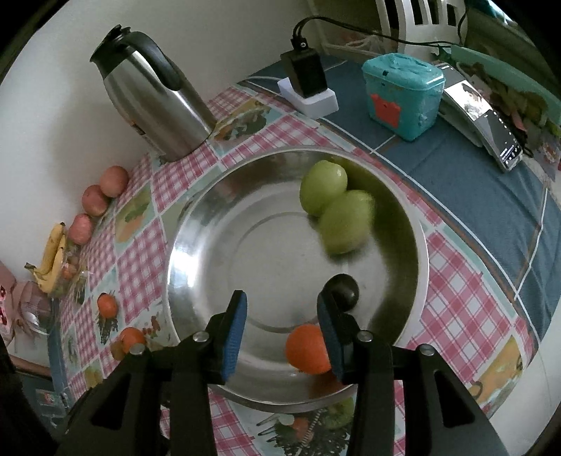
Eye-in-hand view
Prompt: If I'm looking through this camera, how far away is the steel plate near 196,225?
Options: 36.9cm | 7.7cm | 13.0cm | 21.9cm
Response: 21.9cm

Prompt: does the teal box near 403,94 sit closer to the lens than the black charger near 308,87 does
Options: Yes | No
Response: Yes

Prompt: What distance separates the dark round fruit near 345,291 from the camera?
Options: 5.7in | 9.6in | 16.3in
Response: 5.7in

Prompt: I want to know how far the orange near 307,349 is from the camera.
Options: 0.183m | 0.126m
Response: 0.126m

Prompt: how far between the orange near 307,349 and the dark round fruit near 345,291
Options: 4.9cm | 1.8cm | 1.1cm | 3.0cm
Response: 4.9cm

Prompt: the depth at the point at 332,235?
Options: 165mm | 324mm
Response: 165mm

